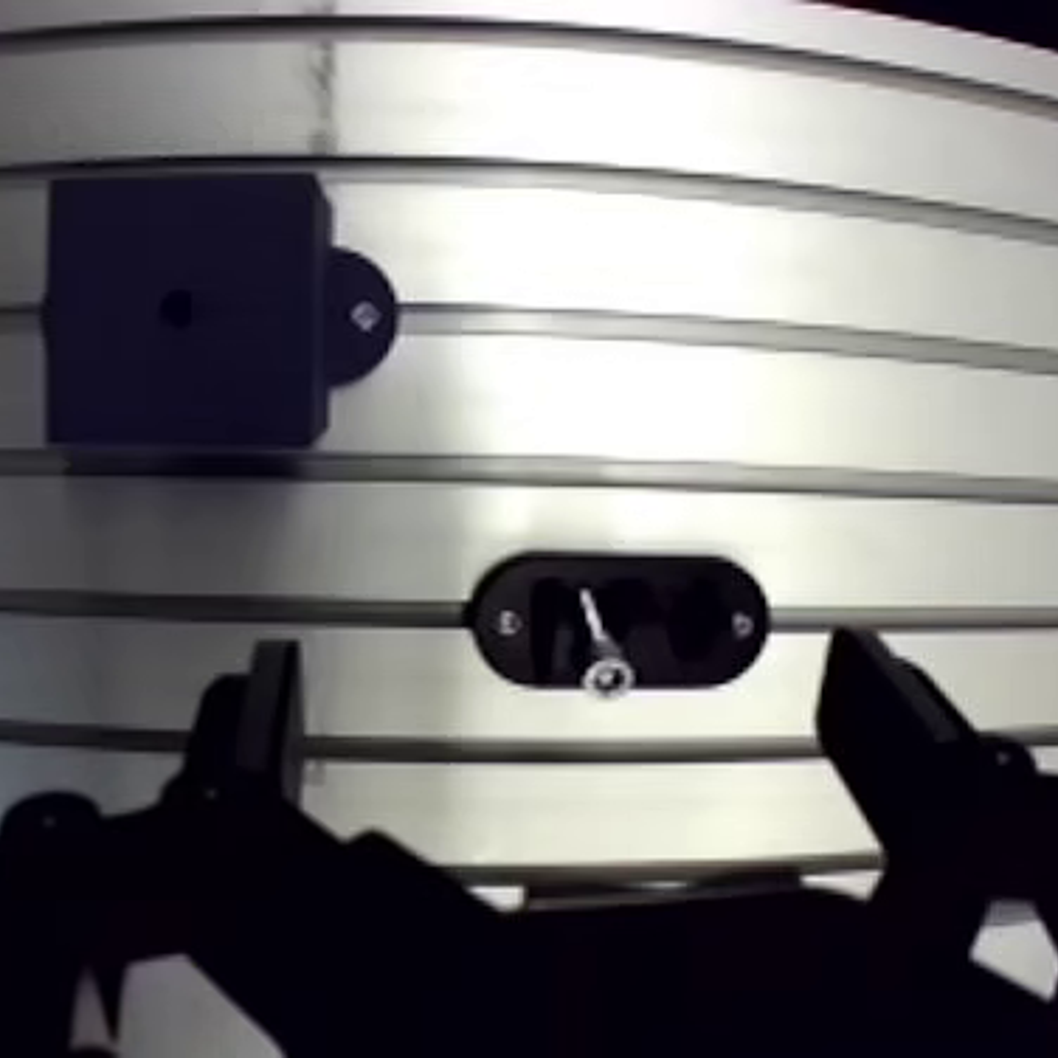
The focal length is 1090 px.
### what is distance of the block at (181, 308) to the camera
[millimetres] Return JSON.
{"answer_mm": 285}

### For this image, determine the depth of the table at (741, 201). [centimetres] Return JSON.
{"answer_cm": 34.4}

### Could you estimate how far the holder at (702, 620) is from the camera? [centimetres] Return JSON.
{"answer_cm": 34.3}

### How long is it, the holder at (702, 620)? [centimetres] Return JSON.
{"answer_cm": 10.5}

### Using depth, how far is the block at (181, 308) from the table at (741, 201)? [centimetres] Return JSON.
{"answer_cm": 19.6}

